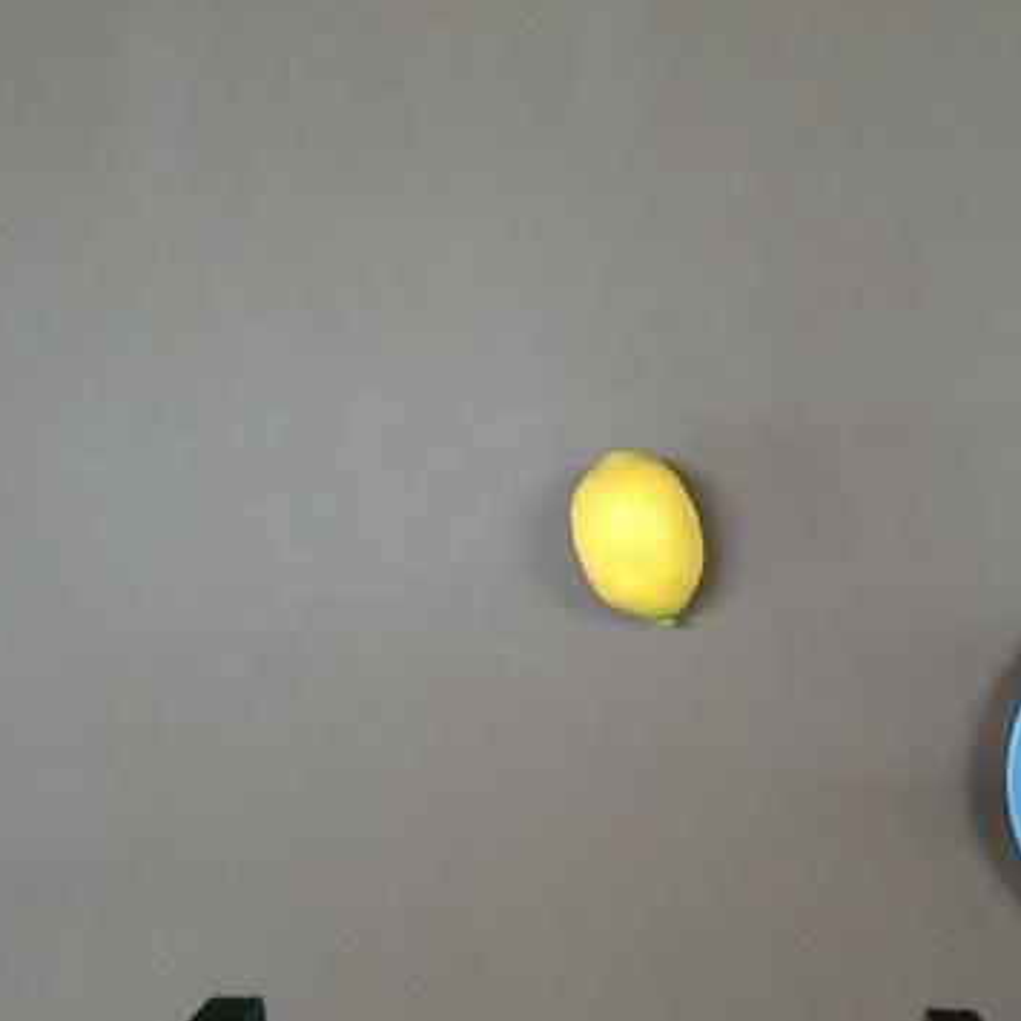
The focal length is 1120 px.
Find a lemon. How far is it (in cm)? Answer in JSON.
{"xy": [635, 514], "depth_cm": 54.6}
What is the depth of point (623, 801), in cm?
61.3
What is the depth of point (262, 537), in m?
0.61
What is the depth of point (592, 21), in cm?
57.8
